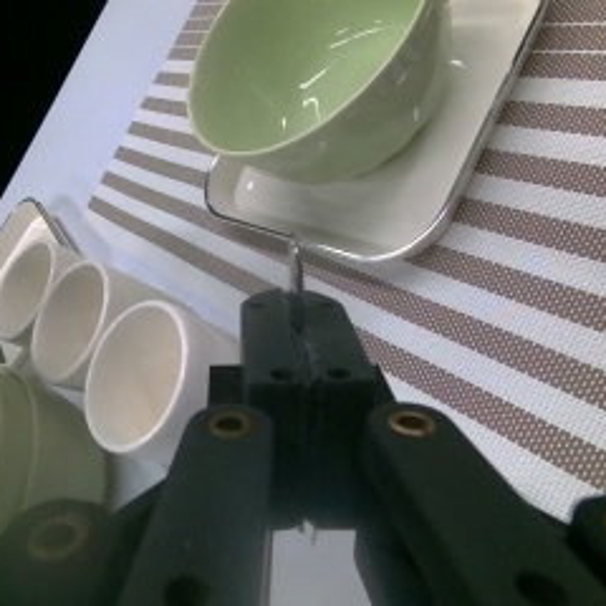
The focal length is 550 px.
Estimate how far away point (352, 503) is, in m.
0.086
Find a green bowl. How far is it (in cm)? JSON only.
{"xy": [316, 92], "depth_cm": 28.5}
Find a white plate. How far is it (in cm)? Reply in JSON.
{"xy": [372, 218], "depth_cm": 24.8}
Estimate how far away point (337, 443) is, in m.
0.086
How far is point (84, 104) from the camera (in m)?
0.512
